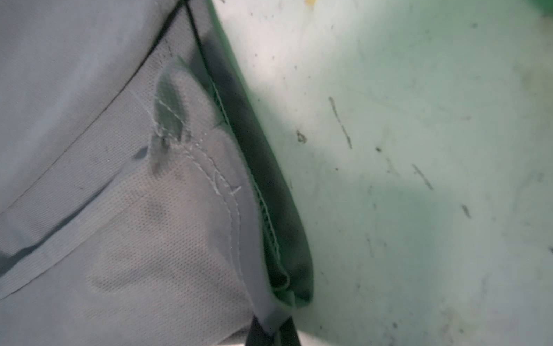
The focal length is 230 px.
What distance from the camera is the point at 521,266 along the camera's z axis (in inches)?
2.82

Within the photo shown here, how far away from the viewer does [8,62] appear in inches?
5.35

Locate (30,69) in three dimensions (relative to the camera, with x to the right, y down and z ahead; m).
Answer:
(-0.141, -0.055, 0.130)

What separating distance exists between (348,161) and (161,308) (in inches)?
4.09

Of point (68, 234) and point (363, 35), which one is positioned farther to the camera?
point (68, 234)

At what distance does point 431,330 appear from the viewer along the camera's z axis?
8.0 centimetres

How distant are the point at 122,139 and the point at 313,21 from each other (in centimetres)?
9.7

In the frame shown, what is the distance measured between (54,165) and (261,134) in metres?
0.12

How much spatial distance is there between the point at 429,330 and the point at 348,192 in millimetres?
50

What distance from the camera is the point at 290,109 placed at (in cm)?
9.1

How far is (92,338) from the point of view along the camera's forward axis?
0.12 meters

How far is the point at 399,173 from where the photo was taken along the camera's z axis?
0.08 m

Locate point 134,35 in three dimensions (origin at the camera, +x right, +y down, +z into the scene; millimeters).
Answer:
(-61, -55, 98)

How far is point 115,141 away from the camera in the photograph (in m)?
0.11

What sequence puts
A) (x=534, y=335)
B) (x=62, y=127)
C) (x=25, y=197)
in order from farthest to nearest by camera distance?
1. (x=25, y=197)
2. (x=62, y=127)
3. (x=534, y=335)

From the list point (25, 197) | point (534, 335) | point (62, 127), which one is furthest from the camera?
point (25, 197)

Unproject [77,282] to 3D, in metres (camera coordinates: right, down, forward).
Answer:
(-0.107, 0.055, 0.122)

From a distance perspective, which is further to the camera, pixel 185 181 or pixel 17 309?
pixel 17 309

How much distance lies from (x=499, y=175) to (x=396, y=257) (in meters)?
0.04

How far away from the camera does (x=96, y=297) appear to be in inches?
4.64

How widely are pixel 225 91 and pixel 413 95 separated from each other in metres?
0.07

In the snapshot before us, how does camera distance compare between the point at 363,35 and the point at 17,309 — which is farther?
the point at 17,309

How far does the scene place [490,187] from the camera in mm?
73
